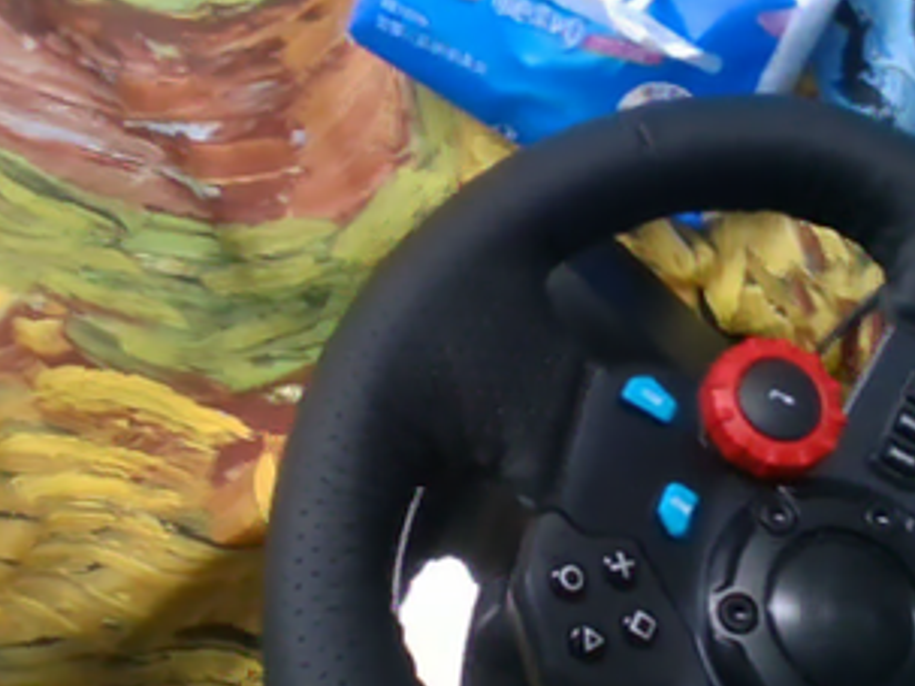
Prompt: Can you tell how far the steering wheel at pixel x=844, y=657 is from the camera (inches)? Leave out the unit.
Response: 12.9

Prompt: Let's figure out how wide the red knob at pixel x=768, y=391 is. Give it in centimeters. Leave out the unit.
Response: 3.6

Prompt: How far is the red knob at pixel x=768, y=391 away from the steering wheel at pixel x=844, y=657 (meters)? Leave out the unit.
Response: 0.067

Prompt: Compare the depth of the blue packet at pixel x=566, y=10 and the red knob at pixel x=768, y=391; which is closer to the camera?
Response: red knob

